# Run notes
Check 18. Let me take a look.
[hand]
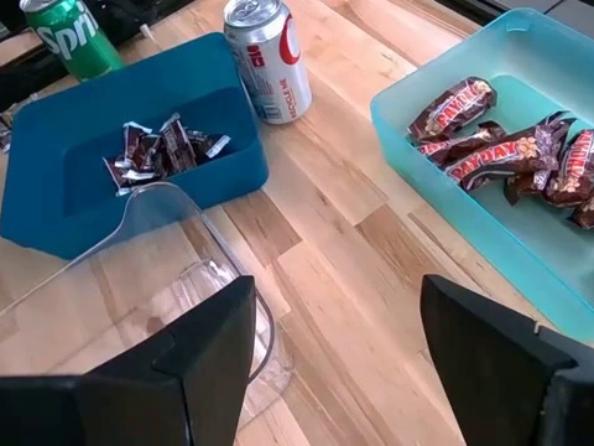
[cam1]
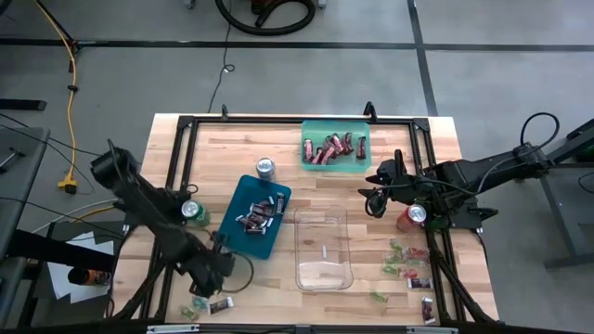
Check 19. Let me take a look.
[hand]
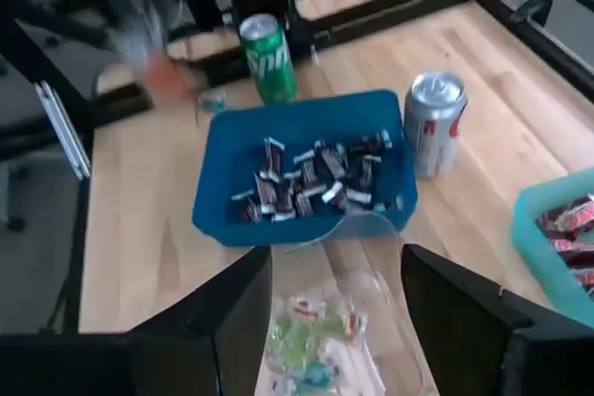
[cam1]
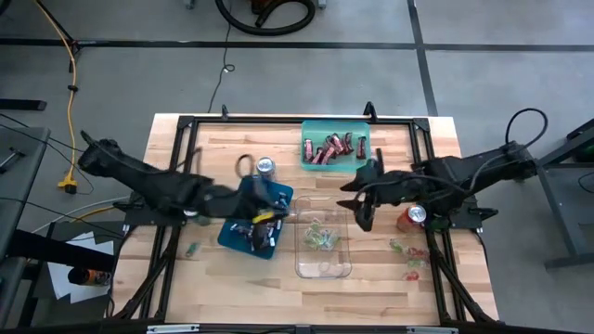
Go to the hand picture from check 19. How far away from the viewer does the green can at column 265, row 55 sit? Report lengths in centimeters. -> That's 49.4 centimeters.
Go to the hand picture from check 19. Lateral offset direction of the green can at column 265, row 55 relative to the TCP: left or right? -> I'm going with left.
